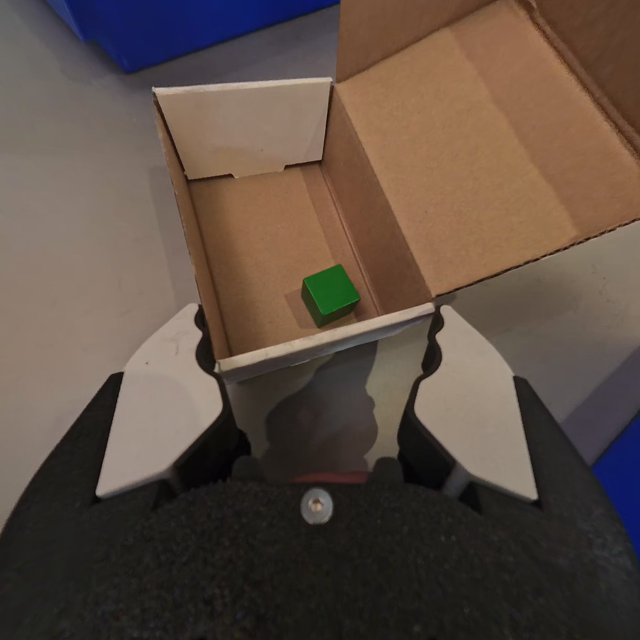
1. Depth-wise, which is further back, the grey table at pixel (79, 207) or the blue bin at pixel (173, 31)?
The blue bin is more distant.
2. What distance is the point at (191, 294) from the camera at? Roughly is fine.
The camera is 17cm from the point at (191, 294).
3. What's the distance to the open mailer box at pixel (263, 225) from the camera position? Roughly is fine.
I'd estimate 19cm.
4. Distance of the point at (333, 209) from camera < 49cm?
yes
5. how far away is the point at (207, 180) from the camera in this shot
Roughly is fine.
Maybe 19cm.
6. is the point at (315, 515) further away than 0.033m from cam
yes
